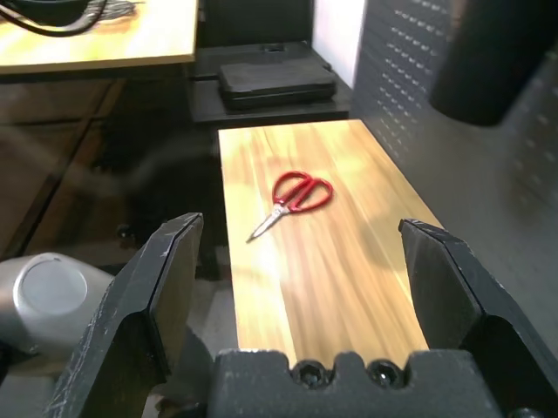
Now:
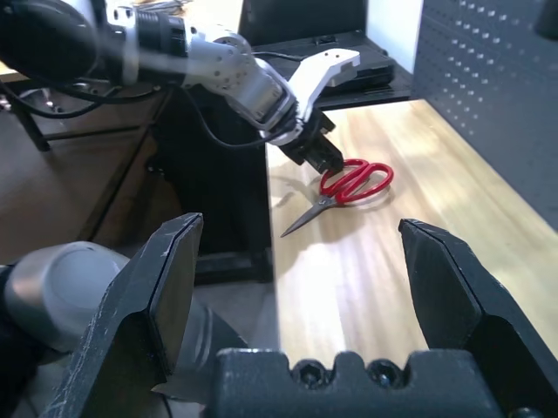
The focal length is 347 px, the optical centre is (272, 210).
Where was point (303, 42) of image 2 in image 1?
[253, 48]
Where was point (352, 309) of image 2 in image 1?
[295, 307]
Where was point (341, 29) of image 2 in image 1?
[289, 38]
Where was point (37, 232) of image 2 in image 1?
out of view
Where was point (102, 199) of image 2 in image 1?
[39, 196]
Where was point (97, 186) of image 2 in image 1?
[32, 182]
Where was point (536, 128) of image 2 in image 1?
[443, 156]
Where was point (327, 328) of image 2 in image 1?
[274, 324]
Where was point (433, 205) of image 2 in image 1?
[364, 216]
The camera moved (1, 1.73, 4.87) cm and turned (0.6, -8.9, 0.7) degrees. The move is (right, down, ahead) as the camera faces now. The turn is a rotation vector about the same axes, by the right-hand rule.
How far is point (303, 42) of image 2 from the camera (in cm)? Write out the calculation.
In image 1: (253, 48)
Lens distortion: small
With the camera's turn undone = (253, 48) rotated by (-0.6, 8.9, -0.7) degrees = (305, 52)
Parallax in y = 52 - 42 = 10 px
Pixels from centre = 52 - 210 = -158 px
Depth = (focal length * move down - pixels from centre * move ahead) / parallax = (347 * 1.73 - (-158) * 4.87) / 10 = (600.31 - (-769.46)) / 10 = 1369.77 / 10 = 137.0 cm
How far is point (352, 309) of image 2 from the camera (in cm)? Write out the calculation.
In image 1: (295, 307)
Lens distortion: small
With the camera's turn undone = (295, 307) rotated by (-0.6, 8.9, -0.7) degrees = (352, 313)
Parallax in y = 313 - 309 = 4 px, too small to triangulate
Depth by eye: about 29.1 cm
